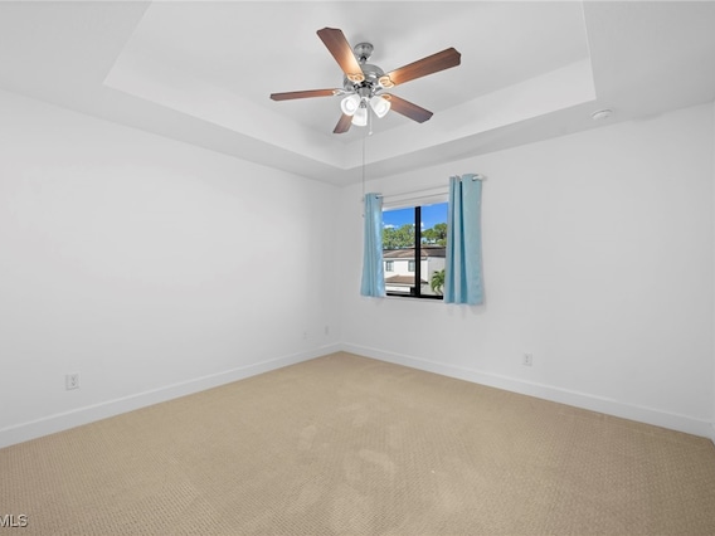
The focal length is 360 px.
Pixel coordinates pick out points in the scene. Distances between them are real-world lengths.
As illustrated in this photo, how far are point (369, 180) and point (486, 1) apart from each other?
8.74 feet

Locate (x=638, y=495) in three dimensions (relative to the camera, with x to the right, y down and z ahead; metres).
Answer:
(1.44, 1.17, 1.90)

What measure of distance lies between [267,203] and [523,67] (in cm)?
266

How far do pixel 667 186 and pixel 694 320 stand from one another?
38.3 inches

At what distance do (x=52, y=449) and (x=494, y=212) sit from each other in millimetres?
3939

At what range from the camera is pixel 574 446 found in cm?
239

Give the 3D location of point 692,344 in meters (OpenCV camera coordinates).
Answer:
(2.37, 0.54, 2.62)

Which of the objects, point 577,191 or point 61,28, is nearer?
point 61,28

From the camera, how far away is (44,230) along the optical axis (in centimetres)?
238

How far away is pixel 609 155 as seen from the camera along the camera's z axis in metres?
2.93

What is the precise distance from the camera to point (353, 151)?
403 centimetres

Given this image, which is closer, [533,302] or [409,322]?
[533,302]

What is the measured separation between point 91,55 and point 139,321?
6.33 feet

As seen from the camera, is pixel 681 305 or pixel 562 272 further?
pixel 562 272

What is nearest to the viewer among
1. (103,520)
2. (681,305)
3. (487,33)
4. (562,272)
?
(103,520)

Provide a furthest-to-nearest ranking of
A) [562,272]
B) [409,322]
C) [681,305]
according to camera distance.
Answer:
[409,322], [562,272], [681,305]

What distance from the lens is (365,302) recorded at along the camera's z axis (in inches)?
181

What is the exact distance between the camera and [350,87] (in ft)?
7.59

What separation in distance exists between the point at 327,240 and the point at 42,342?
3064 millimetres

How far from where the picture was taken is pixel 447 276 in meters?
3.70

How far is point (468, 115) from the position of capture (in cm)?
311

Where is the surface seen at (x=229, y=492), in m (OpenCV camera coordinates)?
(-0.67, 1.17, 1.83)

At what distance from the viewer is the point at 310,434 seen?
97.7 inches
